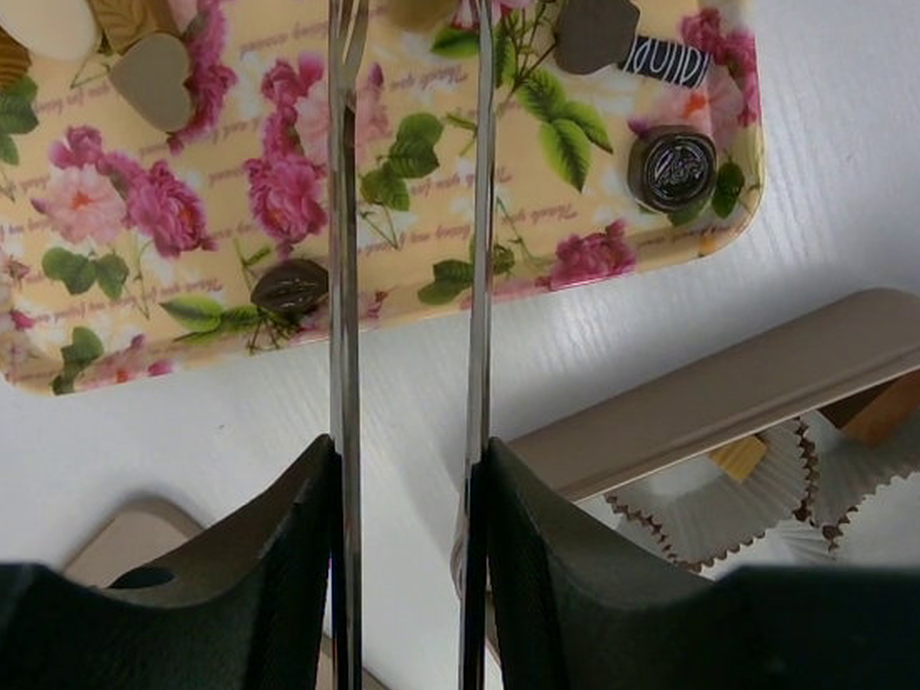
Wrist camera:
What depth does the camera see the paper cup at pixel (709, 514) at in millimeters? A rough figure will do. ~246 millimetres
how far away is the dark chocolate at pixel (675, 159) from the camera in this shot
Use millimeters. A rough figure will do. ~204 millimetres
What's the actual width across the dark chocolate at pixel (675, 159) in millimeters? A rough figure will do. ~26 millimetres
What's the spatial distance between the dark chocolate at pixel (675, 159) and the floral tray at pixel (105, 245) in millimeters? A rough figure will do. ~210 millimetres
